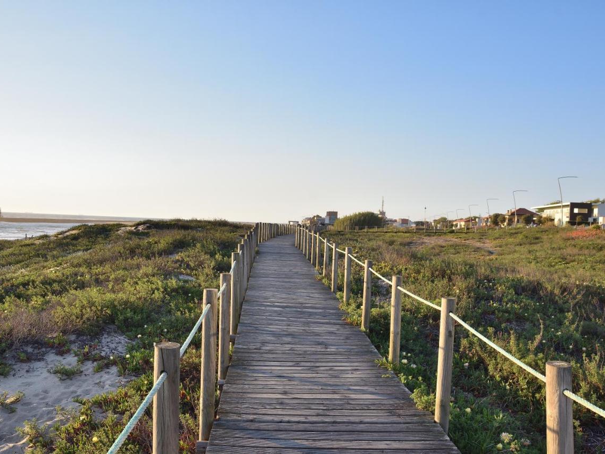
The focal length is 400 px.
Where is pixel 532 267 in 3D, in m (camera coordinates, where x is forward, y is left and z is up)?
(14.96, -8.42, -1.49)

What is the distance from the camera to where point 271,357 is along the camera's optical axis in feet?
18.8

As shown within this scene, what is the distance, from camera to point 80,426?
14.5 ft

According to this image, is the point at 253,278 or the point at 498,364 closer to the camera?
the point at 498,364

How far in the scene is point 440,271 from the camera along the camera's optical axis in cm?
1153

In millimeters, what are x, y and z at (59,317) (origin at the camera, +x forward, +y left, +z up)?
(7321, 4478, -1671)

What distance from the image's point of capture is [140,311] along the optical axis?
810 cm

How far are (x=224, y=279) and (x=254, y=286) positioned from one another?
527 cm

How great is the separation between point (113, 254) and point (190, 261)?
13.3 feet

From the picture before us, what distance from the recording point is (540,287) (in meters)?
10.6

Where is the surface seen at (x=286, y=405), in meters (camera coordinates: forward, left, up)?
(4.34, 0.18, -1.93)

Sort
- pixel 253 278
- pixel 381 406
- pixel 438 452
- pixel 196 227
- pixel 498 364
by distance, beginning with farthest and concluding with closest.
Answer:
1. pixel 196 227
2. pixel 253 278
3. pixel 498 364
4. pixel 381 406
5. pixel 438 452

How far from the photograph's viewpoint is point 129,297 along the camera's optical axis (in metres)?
8.58

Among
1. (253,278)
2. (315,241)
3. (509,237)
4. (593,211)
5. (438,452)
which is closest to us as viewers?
(438,452)

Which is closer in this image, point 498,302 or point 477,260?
point 498,302

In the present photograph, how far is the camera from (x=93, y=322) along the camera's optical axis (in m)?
7.29

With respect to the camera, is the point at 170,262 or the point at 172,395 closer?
the point at 172,395

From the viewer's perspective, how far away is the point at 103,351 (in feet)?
21.6

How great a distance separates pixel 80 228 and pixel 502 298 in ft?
98.8

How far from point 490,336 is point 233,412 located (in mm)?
5277

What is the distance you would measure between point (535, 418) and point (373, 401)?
2107 millimetres

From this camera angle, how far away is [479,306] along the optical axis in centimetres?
893

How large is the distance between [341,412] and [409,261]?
905 cm
